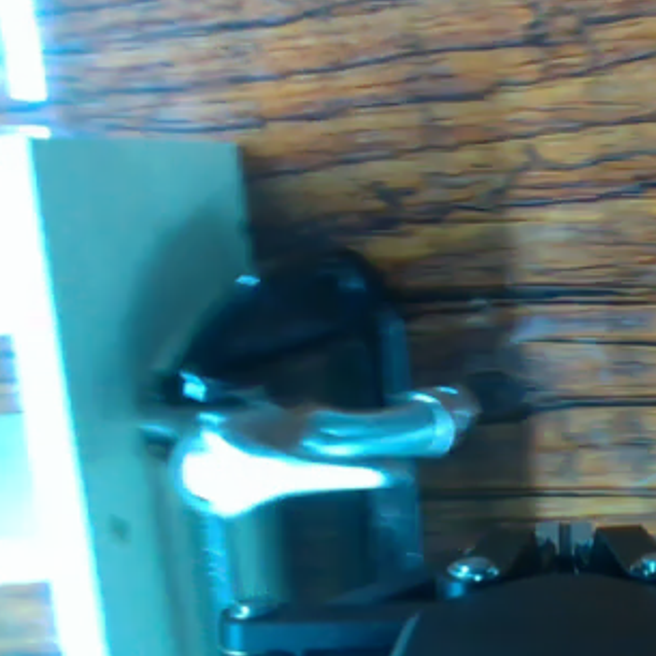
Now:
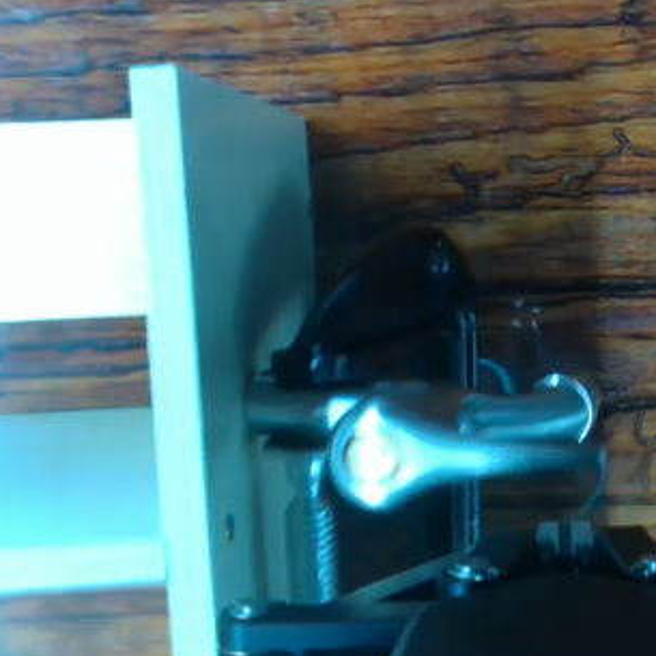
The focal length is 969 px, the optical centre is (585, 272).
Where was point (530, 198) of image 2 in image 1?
[448, 212]
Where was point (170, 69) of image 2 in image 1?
[24, 139]
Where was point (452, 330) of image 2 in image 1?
[367, 340]
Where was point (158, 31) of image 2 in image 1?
[101, 68]
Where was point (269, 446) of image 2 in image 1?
[157, 457]
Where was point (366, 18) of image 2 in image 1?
[285, 48]
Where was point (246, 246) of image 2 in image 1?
[138, 275]
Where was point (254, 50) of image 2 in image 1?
[187, 82]
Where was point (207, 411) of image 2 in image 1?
[76, 431]
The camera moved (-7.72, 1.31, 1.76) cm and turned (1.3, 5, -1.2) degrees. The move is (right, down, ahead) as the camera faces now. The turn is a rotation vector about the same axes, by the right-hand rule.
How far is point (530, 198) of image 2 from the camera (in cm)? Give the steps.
Same point in image 1: (448, 212)
Lens distortion: small
Corrected for the turn = (448, 212) rotated by (-1.3, -5, 1.2) degrees = (362, 229)
Shift in x = 362 - 530 = -168 px
Pixels from centre = 362 - 585 = -223 px
Depth = (focal length · move right - pixels from centre · move ahead) / shift = (969 · (-7.72) - (-223) · 1.76) / (-168) = (-7480.68 - (-392.48)) / (-168) = -7088.2 / (-168) = 42.2 cm
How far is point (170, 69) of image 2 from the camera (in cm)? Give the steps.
Same point in image 1: (24, 139)
Lens distortion: small
Corrected for the turn = (24, 139) rotated by (-1.3, -5, 1.2) degrees = (-90, 141)
Shift in x = -90 - 170 = -260 px
Pixels from centre = -90 - 585 = -675 px
Depth = (focal length · move right - pixels from centre · move ahead) / shift = (969 · (-7.72) - (-675) · 1.76) / (-260) = (-7480.68 - (-1188)) / (-260) = -6292.68 / (-260) = 24.2 cm
